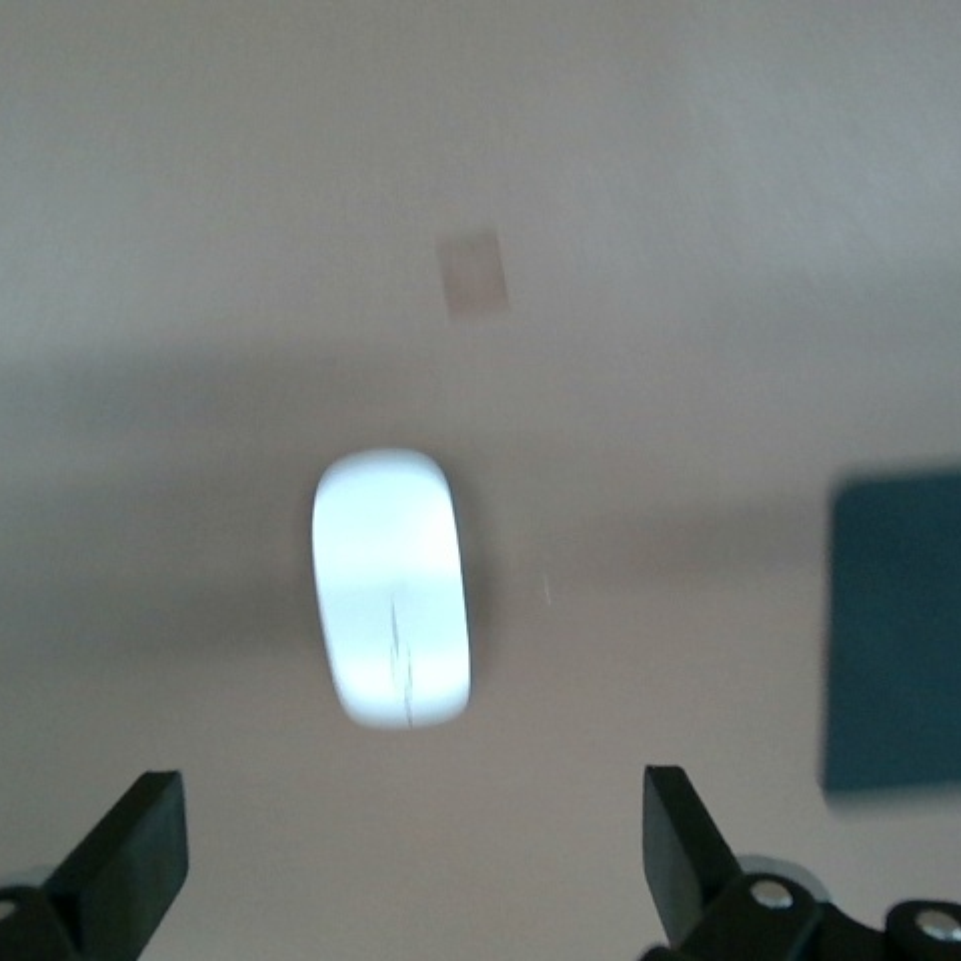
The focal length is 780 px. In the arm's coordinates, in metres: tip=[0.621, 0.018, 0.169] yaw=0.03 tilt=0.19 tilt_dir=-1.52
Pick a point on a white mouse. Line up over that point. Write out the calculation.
White mouse: pixel (387, 549)
Where the gripper would land: (439, 533)
Error right in the image ≈ -0.021 m
Error up in the image ≈ -0.006 m
Image right, in the arm's axes = (cos(yaw), sin(yaw)) = (cos(0.03), sin(0.03)) = (1.000, 0.030)
Image up, in the arm's axes = (-sin(yaw), cos(yaw)) = (-0.030, 1.000)
Move = error right * image right + error up * image up = -0.021 * (1.000, 0.030) + (-0.006) * (-0.030, 1.000) = (-0.021, -0.007) m
Target = tip + move = (0.621, 0.018) + (-0.021, -0.007) = (0.600, 0.011) m
Length of the move = sqrt((-0.021)^2 + (-0.007)^2) = 0.022 m
Lined up already (within 0.02 m)? 0.022 >= 0.02, so no
